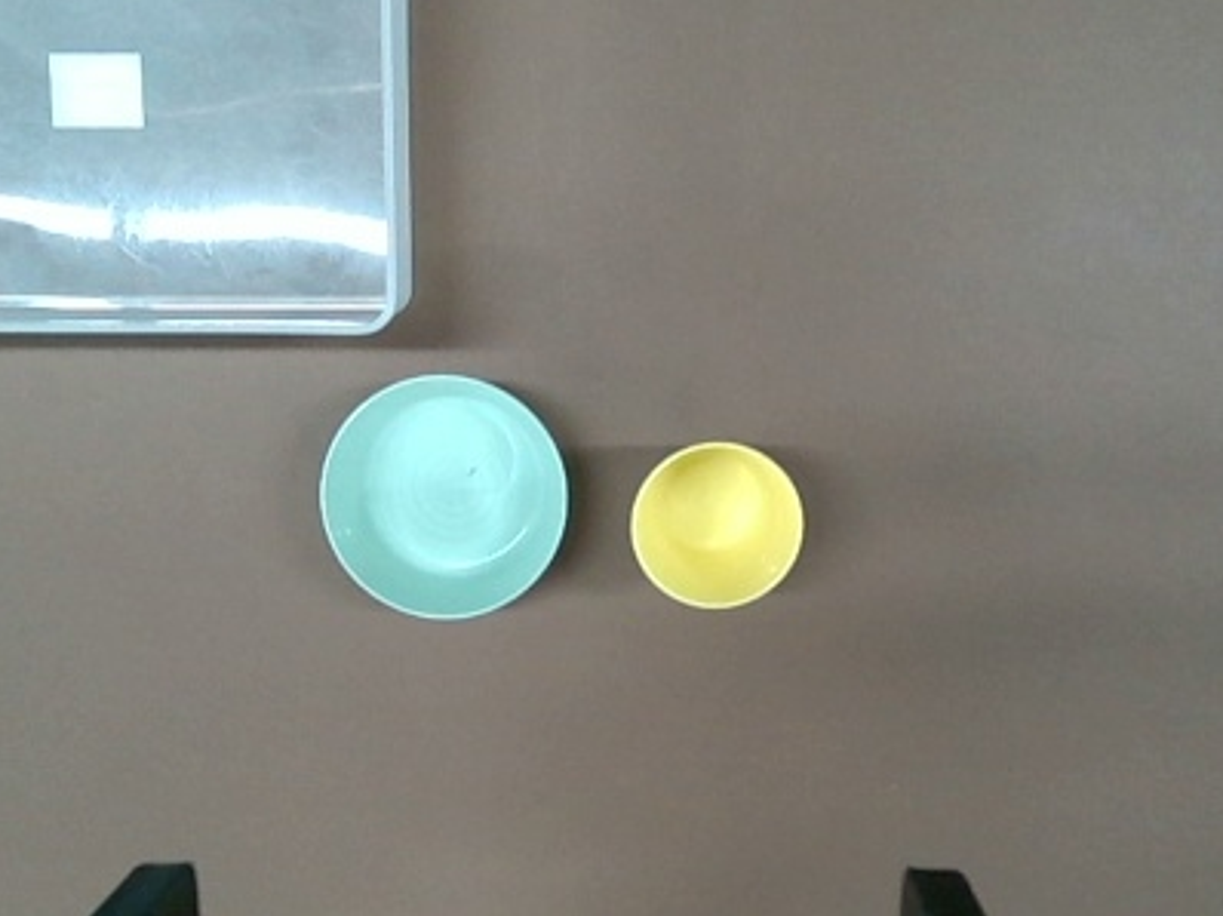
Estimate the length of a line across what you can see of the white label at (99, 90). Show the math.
Physical size ≈ 4.4 cm
Edge pixels: (50, 90), (139, 90)
Size in the image = 139 − 50 = 89 px
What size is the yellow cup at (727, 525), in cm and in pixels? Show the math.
Physical size ≈ 8.4 cm
Edge pixels: (631, 525), (803, 525)
Size in the image = 803 − 631 = 172 px
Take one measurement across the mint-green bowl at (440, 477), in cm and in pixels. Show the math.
Physical size ≈ 12.2 cm
Edge pixels: (321, 497), (566, 497)
Size in the image = 566 − 321 = 245 px
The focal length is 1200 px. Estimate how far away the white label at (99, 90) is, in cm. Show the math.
Depth = focal length × physical size ÷ size in the image = 1200 × 4.4 ÷ 89 = 59.3 cm
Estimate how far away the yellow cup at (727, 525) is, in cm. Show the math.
Depth = focal length × physical size ÷ size in the image = 1200 × 8.4 ÷ 172 = 58.6 cm
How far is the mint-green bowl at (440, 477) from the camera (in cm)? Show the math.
Depth = focal length × physical size ÷ size in the image = 1200 × 12.2 ÷ 245 = 59.8 cm
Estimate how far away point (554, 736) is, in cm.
63.8
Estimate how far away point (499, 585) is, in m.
0.598
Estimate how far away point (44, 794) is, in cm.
63.7
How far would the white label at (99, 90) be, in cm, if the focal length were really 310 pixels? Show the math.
Depth = focal length × physical size ÷ size in the image = 310 × 4.4 ÷ 89 = 15.3 cm
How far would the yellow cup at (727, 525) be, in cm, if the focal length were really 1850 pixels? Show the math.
Depth = focal length × physical size ÷ size in the image = 1850 × 8.4 ÷ 172 = 90.3 cm
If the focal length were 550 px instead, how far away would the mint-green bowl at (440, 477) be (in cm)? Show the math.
Depth = focal length × physical size ÷ size in the image = 550 × 12.2 ÷ 245 = 27.4 cm
